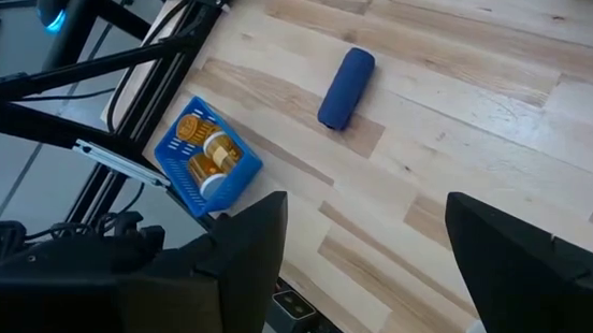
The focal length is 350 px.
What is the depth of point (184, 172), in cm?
52.7
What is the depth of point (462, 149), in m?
0.391
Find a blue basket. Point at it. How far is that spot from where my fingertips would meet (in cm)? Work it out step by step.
Where the fingertips would meet: pixel (368, 205), depth ≈ 10.9 cm
Blue basket: pixel (175, 150), depth ≈ 54.6 cm
Forward = object depth − fingertip depth = 54.6 − 10.9 = 43.7 cm
Right of the fingertips ≈ -26.1 cm
Down from the fingertips ≈ -1.1 cm
Total distance = √(forward² + right² + down²) = √(43.7² + (-26.1)² + (-1.1)²) = 50.9 cm
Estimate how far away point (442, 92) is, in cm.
41.9
